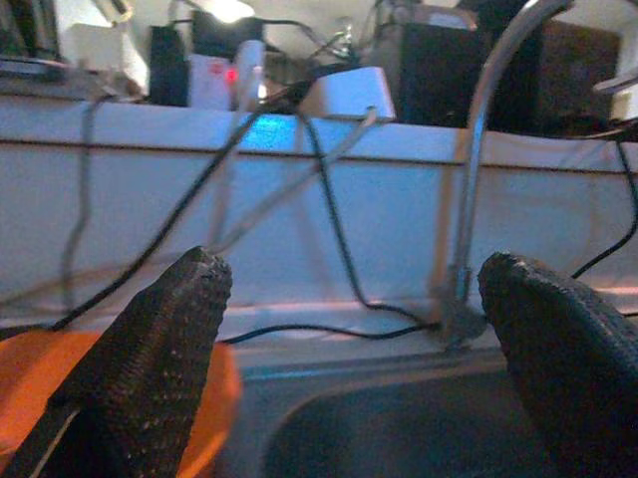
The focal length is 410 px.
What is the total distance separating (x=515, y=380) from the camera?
0.08 meters

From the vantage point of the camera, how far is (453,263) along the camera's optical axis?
445 mm

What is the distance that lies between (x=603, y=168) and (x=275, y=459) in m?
0.52

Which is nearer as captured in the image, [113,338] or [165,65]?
[113,338]

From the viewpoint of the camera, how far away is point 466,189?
0.44 m

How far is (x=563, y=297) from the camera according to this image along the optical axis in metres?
0.07

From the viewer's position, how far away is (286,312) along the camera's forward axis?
443 millimetres

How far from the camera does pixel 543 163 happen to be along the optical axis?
496 millimetres

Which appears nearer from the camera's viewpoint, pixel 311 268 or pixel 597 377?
pixel 597 377

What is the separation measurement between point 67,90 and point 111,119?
4.0cm

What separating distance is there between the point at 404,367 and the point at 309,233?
0.17 metres

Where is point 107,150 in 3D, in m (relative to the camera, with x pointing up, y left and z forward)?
(0.082, 0.197, 0.367)

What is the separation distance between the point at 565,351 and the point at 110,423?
0.243ft

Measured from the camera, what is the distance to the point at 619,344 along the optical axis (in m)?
0.06

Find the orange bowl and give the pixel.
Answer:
(40, 389)

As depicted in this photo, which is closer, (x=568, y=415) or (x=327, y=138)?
(x=568, y=415)

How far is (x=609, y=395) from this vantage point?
0.06m

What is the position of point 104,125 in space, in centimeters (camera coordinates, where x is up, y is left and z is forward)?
(10.4, 19.8, 36.3)
